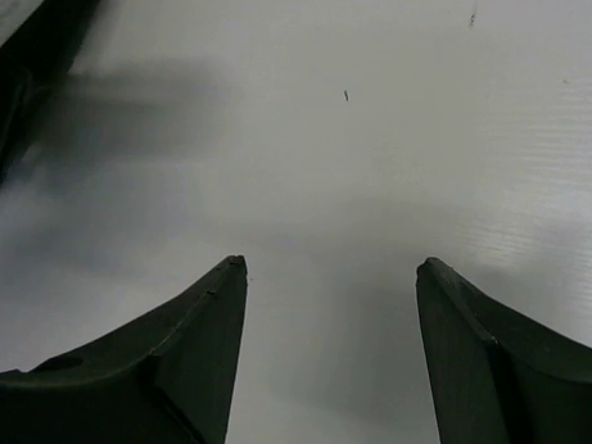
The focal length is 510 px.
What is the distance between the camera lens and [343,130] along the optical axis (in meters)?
0.270

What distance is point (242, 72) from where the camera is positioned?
304 mm

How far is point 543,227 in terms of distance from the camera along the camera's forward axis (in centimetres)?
21.9

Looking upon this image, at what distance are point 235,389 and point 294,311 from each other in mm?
56

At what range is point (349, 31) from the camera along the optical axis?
0.898ft

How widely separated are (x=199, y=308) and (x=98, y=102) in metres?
0.294

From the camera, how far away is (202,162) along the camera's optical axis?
310mm

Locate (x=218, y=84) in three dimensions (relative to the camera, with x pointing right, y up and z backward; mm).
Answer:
(-47, 85, -311)

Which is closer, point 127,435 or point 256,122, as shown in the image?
point 127,435

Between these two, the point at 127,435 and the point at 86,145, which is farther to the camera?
the point at 86,145

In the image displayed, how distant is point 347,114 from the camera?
0.884ft

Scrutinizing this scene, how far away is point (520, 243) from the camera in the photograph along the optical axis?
0.224 meters

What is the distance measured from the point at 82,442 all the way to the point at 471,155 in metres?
0.217

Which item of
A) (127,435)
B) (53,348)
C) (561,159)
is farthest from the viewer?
(53,348)

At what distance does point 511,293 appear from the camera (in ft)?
0.733

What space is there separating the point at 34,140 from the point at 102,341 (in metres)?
0.340

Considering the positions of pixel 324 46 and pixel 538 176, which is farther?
pixel 324 46

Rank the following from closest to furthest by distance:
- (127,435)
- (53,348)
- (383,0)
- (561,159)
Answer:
(127,435) → (561,159) → (383,0) → (53,348)

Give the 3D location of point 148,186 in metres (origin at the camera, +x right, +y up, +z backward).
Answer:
(-0.093, 0.023, -0.328)

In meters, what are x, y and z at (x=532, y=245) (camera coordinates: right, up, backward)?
(0.107, -0.011, -0.221)

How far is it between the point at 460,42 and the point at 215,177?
0.157 m

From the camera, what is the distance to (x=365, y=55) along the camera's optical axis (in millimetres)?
268

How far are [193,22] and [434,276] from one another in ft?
0.873
